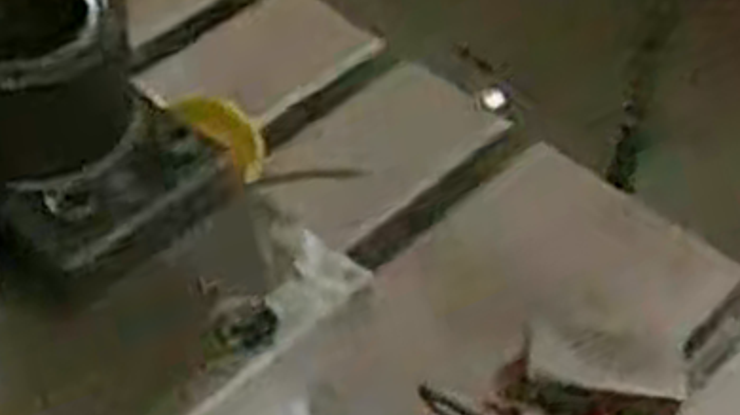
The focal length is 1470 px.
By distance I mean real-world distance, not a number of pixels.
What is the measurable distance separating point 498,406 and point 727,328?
16.8 cm

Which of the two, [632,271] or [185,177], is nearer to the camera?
[185,177]

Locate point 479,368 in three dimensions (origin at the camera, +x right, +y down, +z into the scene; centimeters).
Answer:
(5.9, 8.7, 79.7)

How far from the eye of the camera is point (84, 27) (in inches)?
19.45

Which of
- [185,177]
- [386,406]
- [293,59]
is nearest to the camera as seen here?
[185,177]

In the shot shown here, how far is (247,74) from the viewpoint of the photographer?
921mm

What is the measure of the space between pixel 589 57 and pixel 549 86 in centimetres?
10.0

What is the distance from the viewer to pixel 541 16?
1.740m

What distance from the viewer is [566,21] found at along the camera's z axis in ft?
5.618

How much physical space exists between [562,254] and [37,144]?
38.7 cm

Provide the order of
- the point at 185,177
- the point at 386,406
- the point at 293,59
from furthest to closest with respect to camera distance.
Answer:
the point at 293,59 → the point at 386,406 → the point at 185,177

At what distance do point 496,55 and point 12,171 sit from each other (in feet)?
4.390

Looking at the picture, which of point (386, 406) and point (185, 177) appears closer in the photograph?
point (185, 177)

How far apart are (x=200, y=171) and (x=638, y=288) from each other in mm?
397

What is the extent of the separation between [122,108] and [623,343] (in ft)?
1.273

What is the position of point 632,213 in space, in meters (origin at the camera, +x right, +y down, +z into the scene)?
(0.154, 0.003, 0.865)

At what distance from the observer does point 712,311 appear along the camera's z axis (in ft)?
2.823

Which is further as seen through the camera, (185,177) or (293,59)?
(293,59)

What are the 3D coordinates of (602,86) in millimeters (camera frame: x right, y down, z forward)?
(273, -142, 1733)

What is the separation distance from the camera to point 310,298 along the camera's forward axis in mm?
506

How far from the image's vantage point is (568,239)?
834 mm

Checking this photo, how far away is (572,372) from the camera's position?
797mm

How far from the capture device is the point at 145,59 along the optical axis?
96.3 cm
